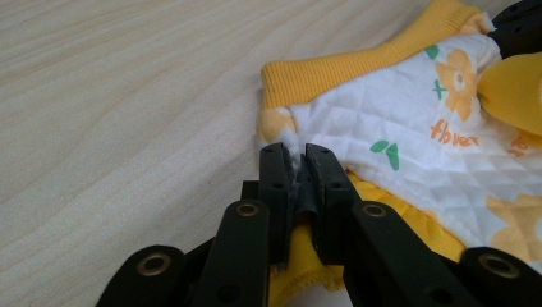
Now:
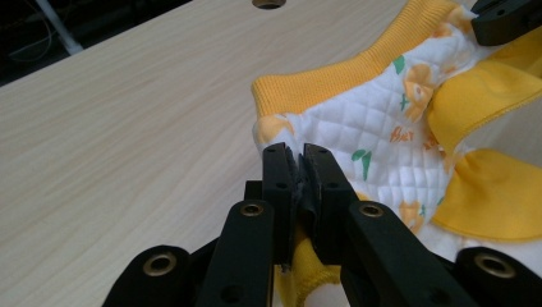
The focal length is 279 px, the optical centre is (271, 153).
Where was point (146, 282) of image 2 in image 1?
on the gripper
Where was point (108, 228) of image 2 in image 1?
[31, 177]
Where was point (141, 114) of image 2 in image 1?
out of view
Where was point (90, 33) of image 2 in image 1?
out of view
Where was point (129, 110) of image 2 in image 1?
out of view
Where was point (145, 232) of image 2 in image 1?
[109, 198]
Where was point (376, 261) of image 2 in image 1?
on the gripper
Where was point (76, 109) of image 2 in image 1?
out of view
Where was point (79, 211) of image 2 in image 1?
out of view
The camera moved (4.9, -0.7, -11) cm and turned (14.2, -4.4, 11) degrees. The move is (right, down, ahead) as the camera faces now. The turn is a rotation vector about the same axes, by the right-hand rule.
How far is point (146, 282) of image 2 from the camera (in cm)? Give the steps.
Same point in image 1: it moves with the camera, so can't triangulate
Estimated depth ≈ 5.3 cm
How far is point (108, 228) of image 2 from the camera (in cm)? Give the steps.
Same point in image 1: (31, 177)
Lens distortion: small
Corrected for the turn = (31, 177) rotated by (-14.2, 4.4, -11) degrees = (66, 291)
Disparity in y = 291 - 228 = 63 px
Pixels from centre = 291 - 153 = 138 px
Depth = (focal length × move down - pixels from centre × move ahead) / disparity = (279 × (-0.7) - 138 × (-11)) / 63 = (-195.3 - (-1518)) / 63 = 1322.7 / 63 = 21.0 cm
